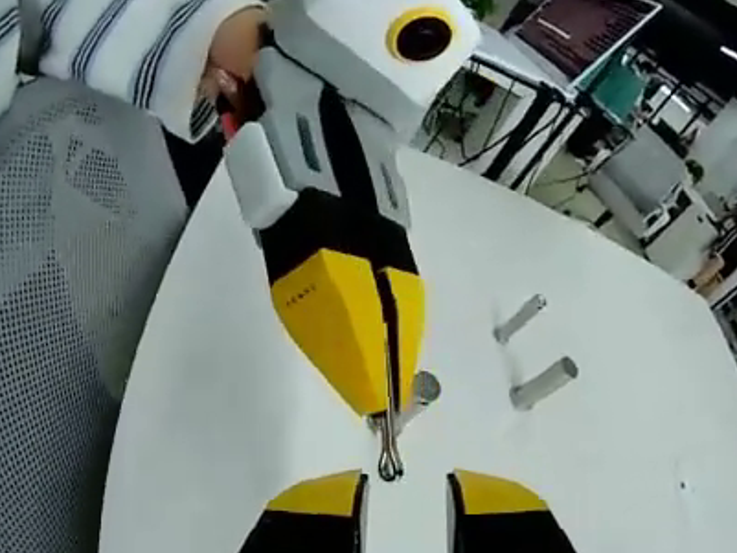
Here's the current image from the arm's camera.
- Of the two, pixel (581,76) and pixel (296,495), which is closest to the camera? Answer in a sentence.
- Pixel (296,495) is nearer the lens.
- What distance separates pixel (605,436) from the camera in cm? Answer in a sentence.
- The camera is 32.8 cm from pixel (605,436).
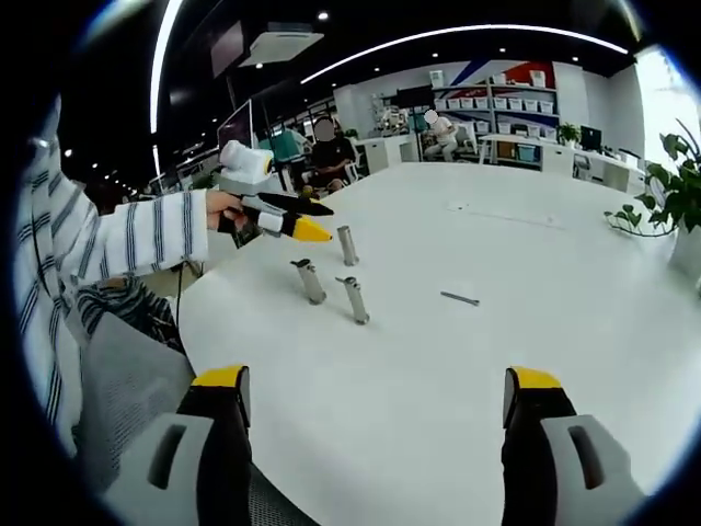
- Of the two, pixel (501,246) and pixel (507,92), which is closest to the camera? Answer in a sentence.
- Pixel (501,246) is nearer the lens.
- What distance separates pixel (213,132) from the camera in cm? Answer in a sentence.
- The camera is 394.0 cm from pixel (213,132).
